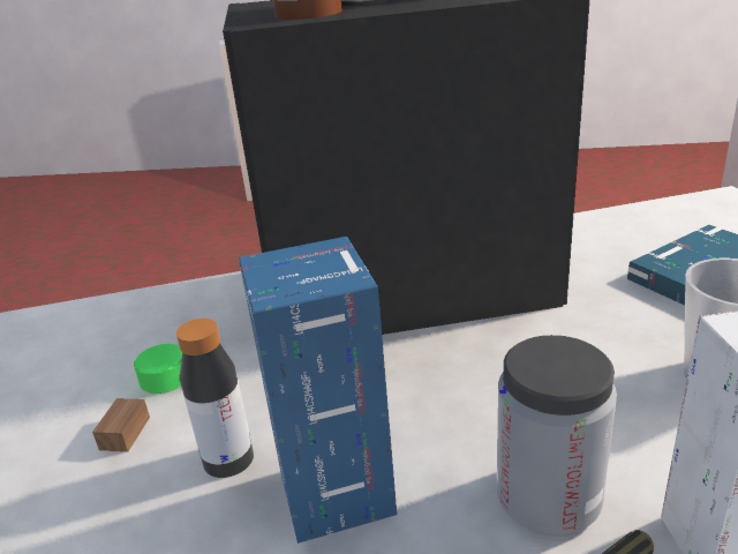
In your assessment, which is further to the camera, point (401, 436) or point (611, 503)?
point (401, 436)

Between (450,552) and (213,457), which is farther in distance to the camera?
(213,457)

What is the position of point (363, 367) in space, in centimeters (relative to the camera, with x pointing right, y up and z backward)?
(-0.3, -5.7, -42.8)

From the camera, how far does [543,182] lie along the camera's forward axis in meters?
0.651

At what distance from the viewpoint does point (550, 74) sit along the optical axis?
601 millimetres

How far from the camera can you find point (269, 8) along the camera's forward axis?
2.120ft

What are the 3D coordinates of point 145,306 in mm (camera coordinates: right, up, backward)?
(-263, -35, -797)

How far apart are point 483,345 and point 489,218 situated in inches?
4.97

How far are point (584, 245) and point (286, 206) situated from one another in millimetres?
409

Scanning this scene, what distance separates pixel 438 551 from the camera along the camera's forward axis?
47.0 cm

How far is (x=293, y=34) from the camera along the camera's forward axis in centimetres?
55.2

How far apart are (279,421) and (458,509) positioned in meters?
0.163

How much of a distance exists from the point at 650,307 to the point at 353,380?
1.365ft

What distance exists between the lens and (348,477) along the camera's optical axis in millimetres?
468

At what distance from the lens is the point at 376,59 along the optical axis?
572 millimetres

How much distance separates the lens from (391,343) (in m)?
0.692

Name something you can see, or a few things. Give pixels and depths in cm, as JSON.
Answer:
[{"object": "bottle", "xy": [213, 399], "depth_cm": 50.9}, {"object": "cylinder", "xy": [159, 368], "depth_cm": 64.1}, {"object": "jar", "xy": [554, 433], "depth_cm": 42.3}, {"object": "box", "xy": [323, 383], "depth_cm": 42.5}]

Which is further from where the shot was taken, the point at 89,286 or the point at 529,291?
the point at 89,286
